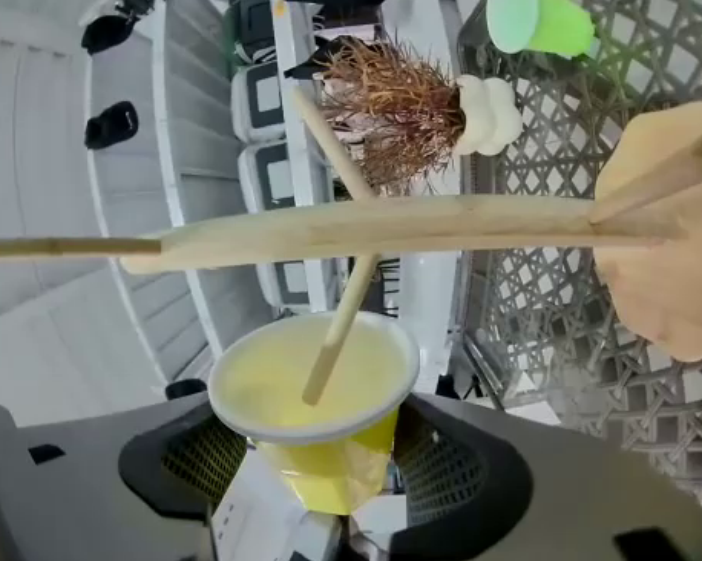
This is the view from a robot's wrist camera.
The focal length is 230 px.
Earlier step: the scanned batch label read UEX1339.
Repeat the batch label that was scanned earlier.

UEX1339

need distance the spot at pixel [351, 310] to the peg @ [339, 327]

0.008 m

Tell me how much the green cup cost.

The photo can't show that.

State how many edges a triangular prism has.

A triangular prism has nine edges.

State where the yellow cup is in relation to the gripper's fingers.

The yellow cup is between the gripper's two dark fingers.

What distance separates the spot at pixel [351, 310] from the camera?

0.086 m

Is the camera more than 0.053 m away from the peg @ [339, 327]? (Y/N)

Y

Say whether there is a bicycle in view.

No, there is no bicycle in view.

